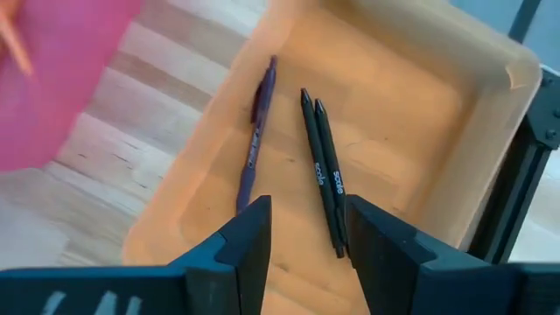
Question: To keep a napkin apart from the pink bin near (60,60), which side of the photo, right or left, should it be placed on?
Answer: right

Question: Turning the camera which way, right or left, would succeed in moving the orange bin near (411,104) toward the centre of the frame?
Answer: right

